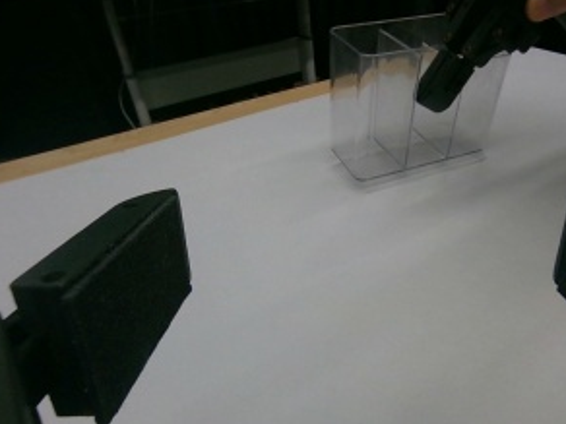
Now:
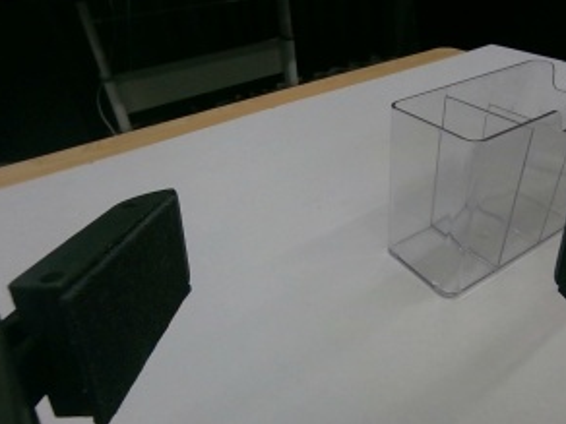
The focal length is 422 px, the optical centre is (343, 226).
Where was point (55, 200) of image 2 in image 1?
[87, 185]
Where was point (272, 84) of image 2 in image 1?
[289, 82]
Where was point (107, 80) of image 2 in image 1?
[129, 77]
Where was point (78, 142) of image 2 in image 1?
[99, 137]
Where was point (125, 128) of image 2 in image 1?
[144, 123]
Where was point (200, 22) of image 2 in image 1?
[220, 21]
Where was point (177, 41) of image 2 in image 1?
[197, 39]
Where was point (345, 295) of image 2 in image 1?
[369, 279]
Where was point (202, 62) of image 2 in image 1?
[222, 60]
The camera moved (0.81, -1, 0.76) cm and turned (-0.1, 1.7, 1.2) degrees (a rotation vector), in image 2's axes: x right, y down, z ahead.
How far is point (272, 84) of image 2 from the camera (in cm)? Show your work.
In image 1: (289, 82)
Lens distortion: small
Corrected for the turn = (289, 82) rotated by (0.1, -1.7, -1.2) degrees = (273, 82)
Shift in y = 82 - 84 = -2 px, too small to triangulate
Estimated depth ≈ 229.7 cm
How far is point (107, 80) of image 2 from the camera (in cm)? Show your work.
In image 1: (129, 77)
Lens distortion: small
Corrected for the turn = (129, 77) rotated by (0.1, -1.7, -1.2) degrees = (110, 79)
Shift in x = 110 - 107 = 3 px, too small to triangulate
Estimated depth ≈ 153.9 cm
